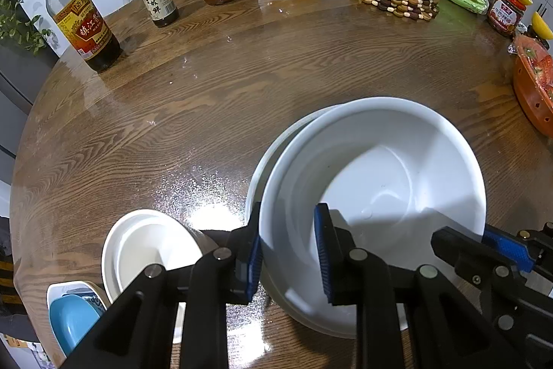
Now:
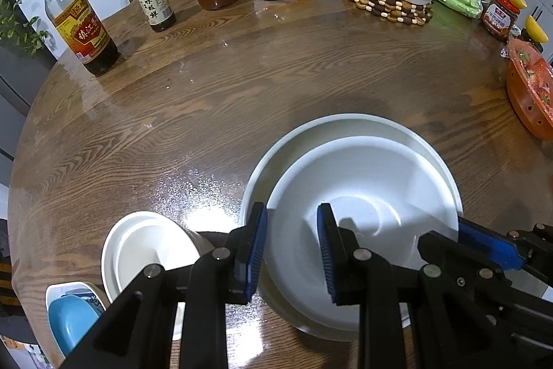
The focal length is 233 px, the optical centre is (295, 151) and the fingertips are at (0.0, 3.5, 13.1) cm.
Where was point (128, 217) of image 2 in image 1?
[129, 215]
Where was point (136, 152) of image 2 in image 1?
[138, 149]
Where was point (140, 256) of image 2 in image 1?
[141, 255]
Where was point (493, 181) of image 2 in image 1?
[501, 179]
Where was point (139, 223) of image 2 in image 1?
[141, 222]
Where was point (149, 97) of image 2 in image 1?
[151, 93]
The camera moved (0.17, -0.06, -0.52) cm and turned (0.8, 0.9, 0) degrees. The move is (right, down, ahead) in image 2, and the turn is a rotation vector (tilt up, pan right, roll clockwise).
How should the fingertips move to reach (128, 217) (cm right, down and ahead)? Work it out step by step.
Same point in image 1: (129, 215)
Lens distortion: too large to triangulate
Estimated depth: about 11.6 cm
Right of the camera: about -10.6 cm
Down from the camera: about 4.2 cm
From the fingertips = (right, down, depth) - fingertips = (-10.6, 4.2, 11.6) - (0.0, 3.5, 13.1) = (-10.6, 0.7, -1.5) cm
If I closed now, would that point be between the fingertips? no
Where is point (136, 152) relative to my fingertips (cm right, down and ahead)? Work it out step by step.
Same point in image 1: (138, 149)
Lens distortion: too large to triangulate
Estimated depth: about 20.3 cm
Right of the camera: about -16.7 cm
Down from the camera: about 0.1 cm
From the fingertips = (right, down, depth) - fingertips = (-16.7, 0.1, 20.3) - (0.0, 3.5, 13.1) = (-16.7, -3.4, 7.2) cm
If I closed now, would that point be between the fingertips? no
